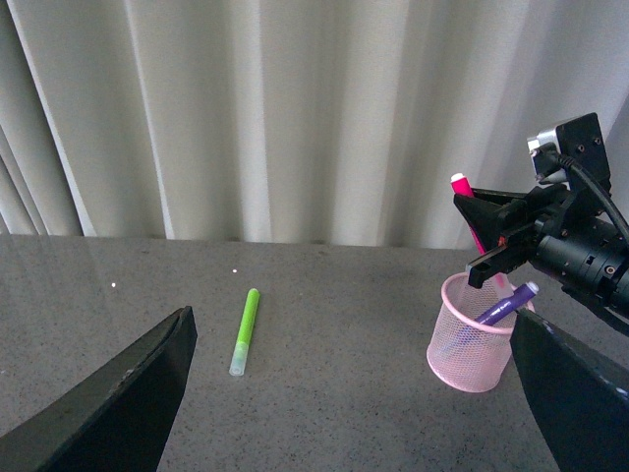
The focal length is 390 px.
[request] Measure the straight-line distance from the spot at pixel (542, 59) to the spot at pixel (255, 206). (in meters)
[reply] 0.459 meters
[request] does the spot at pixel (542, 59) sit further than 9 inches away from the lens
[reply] Yep
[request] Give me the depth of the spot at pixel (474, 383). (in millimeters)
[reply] The depth is 410 millimeters.
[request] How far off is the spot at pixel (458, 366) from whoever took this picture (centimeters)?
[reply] The depth is 40.6 centimeters.
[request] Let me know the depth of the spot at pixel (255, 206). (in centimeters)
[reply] Depth: 62.8 centimeters.
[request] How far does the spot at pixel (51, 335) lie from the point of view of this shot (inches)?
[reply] The spot at pixel (51, 335) sits about 18.2 inches away.
